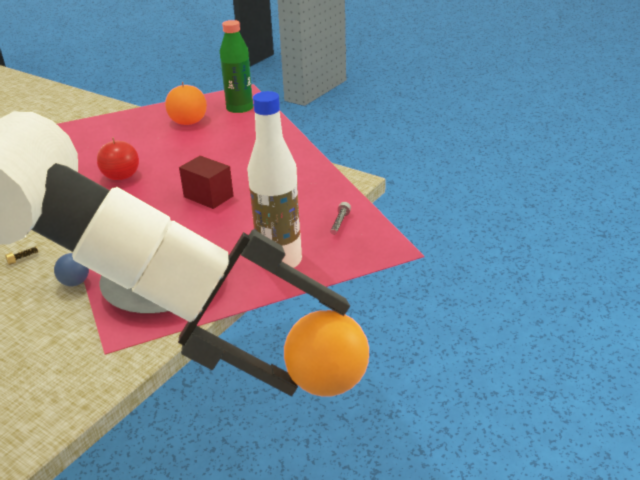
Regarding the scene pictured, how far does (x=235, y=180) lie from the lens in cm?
113.9

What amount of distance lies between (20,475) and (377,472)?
0.94 m

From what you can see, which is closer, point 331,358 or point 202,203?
point 331,358

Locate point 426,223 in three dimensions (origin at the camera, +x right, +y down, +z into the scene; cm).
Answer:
(33.7, -5.2, 226.8)

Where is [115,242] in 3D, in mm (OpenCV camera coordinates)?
(-157, 2, 550)

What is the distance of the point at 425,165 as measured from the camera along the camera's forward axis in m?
2.58

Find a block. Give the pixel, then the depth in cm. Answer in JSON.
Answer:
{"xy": [206, 181], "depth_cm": 104.7}

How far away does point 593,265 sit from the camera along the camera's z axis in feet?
6.75

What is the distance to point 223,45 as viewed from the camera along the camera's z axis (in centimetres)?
129.0

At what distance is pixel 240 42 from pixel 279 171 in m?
0.52

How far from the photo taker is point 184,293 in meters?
0.58

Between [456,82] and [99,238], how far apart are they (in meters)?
2.85

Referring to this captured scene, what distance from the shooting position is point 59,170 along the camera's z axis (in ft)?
1.82

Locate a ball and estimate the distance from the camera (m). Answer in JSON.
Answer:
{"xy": [70, 271], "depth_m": 0.899}

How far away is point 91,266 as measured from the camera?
56.4 cm

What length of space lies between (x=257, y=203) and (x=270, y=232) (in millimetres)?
42

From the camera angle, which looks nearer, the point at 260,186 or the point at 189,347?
the point at 189,347

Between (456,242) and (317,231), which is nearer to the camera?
(317,231)

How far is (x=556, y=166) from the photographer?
2.54 m
